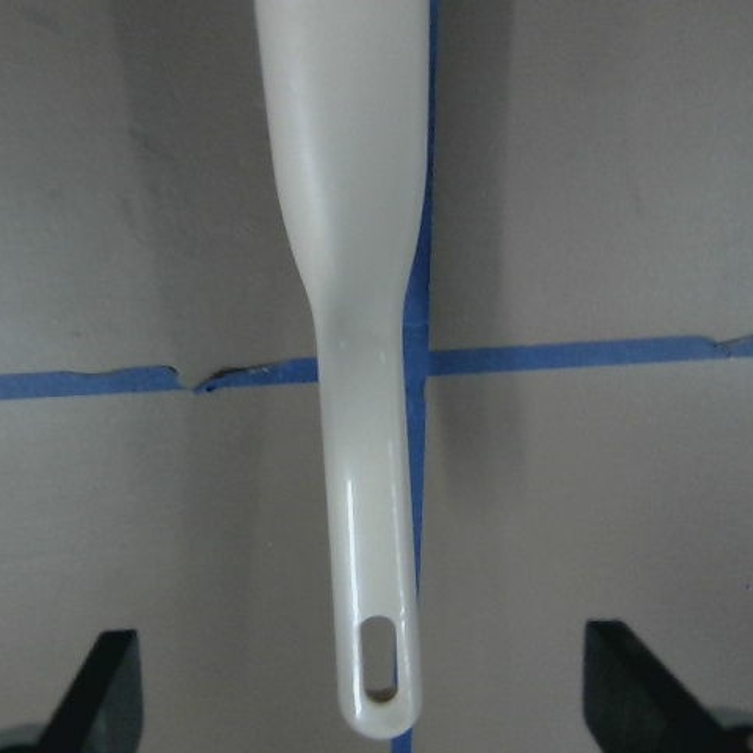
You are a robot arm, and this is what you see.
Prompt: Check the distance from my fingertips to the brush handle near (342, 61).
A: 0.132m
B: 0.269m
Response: A

